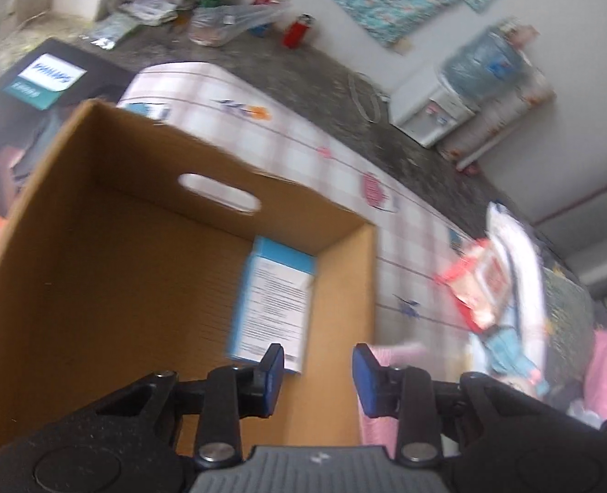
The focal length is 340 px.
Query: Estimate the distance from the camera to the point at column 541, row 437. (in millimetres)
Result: Approx. 52 millimetres
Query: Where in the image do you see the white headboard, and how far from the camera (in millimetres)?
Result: No white headboard in view, so I can't say.
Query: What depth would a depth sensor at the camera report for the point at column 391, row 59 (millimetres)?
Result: Approx. 1619 millimetres
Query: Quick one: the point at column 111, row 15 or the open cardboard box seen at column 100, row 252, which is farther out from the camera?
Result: The point at column 111, row 15
